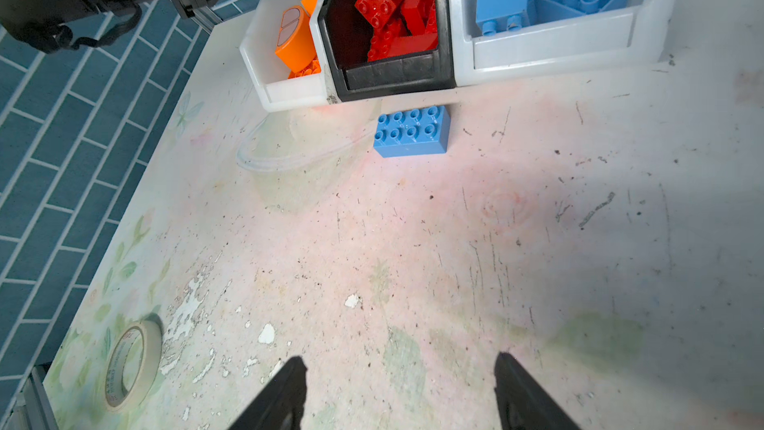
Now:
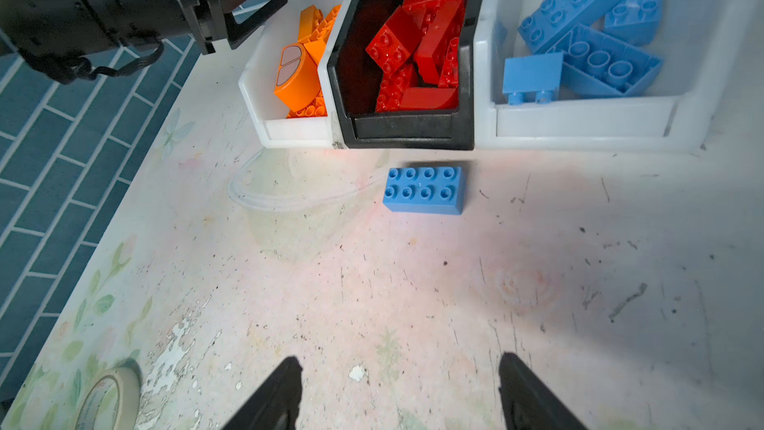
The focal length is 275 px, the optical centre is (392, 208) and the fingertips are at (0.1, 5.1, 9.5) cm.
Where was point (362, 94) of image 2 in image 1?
[354, 50]
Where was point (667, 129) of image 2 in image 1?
[629, 39]
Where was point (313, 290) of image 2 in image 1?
[312, 235]
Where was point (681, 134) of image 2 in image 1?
[642, 41]
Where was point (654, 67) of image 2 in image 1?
out of view
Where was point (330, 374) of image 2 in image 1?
[328, 304]
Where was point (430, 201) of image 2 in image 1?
[416, 139]
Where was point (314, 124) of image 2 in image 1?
[310, 81]
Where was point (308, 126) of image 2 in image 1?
[305, 84]
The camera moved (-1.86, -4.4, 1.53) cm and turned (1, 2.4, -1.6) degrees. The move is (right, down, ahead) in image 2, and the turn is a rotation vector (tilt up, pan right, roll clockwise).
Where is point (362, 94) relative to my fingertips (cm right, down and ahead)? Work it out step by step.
Match in image 1: (354, 50)
Lens distortion: small, but non-square pixels can throw off triangulation
Depth ~ 26.1 cm
Right of the camera ~ -2.8 cm
Down from the camera ~ -10.2 cm
From the fingertips = (right, down, depth) - fingertips = (-2.8, -10.2, 26.1) - (0.1, 5.1, 9.5) = (-2.9, -15.3, 16.6) cm
Would the fingertips close on that exact spot? no
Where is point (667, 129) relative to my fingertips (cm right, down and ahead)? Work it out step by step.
Match in image 1: (629, 39)
Lens distortion: small, but non-square pixels can throw off triangulation
Depth ~ 15.3 cm
Right of the camera ~ 15.3 cm
Down from the camera ~ -4.2 cm
From the fingertips = (right, down, depth) - fingertips = (15.3, -4.2, 15.3) - (0.1, 5.1, 9.5) = (15.2, -9.3, 5.8) cm
Would the fingertips close on that exact spot? no
